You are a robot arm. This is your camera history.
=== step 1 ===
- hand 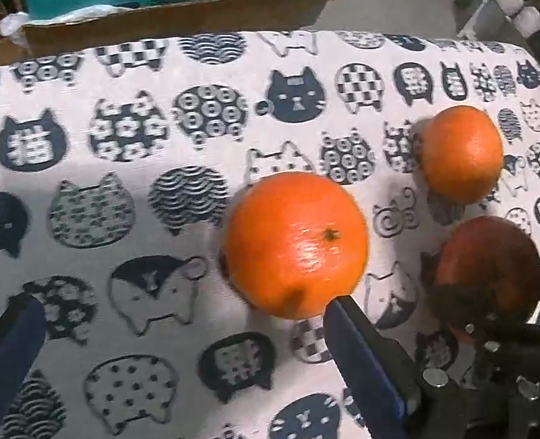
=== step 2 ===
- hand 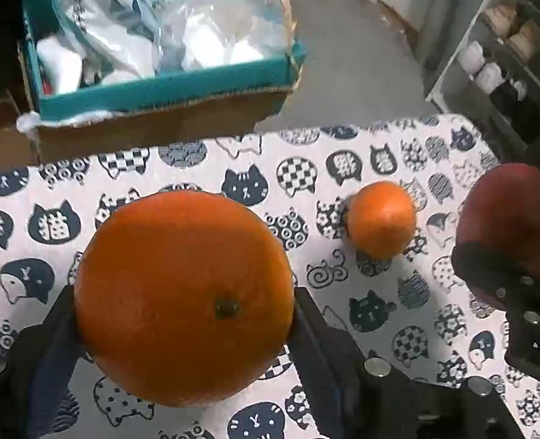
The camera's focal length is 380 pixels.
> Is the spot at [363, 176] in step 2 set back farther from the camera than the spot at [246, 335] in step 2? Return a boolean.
true
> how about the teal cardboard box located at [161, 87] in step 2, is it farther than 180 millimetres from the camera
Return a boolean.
true
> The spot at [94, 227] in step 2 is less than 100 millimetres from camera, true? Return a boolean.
false
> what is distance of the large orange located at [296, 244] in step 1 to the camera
146 millimetres
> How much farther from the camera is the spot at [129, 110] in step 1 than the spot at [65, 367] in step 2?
97 millimetres
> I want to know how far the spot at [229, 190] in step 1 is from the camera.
196 millimetres
